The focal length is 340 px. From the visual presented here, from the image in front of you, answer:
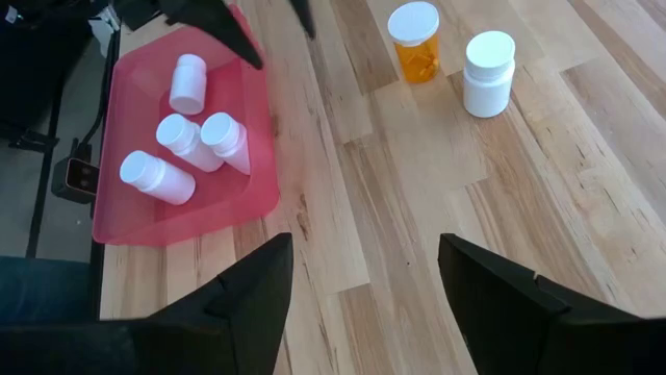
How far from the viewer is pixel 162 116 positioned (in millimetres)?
469

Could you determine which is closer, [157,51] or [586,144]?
[586,144]

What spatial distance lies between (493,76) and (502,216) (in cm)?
11.4

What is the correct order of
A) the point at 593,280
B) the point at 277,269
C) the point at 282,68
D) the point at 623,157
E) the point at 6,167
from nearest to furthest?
the point at 277,269 < the point at 593,280 < the point at 623,157 < the point at 282,68 < the point at 6,167

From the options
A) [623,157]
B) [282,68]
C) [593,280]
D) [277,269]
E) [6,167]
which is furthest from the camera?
[6,167]

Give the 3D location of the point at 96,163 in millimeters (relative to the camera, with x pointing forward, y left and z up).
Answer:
(451, 328, 33)

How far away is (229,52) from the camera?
1.472 ft

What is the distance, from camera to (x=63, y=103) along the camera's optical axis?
6.938 ft

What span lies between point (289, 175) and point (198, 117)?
174mm

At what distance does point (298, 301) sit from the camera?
313mm

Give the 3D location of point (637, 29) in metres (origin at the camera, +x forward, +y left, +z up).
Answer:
(0.300, -0.267, 0.141)

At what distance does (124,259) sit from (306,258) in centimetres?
23.7

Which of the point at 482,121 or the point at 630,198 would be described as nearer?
the point at 630,198

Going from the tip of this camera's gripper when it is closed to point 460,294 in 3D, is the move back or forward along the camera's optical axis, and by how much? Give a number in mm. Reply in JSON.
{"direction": "back", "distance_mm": 19}

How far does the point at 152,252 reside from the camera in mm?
389

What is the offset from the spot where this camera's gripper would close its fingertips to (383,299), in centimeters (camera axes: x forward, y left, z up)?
(18.0, -2.7, -7.7)

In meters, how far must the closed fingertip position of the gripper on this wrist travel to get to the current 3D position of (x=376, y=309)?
0.20

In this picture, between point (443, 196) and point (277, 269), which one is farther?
point (443, 196)

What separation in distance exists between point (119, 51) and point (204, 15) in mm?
423

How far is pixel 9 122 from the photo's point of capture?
1878 millimetres

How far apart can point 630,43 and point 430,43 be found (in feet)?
0.58

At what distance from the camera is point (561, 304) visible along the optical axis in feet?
0.20

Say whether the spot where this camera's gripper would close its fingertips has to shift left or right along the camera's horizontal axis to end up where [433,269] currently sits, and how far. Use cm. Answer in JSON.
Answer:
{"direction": "right", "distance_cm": 6.9}

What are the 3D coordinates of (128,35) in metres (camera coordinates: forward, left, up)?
(0.575, 0.363, 0.261)

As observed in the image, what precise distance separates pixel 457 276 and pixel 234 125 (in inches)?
11.18

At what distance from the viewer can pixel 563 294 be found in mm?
66

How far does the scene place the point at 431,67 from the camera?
0.33m
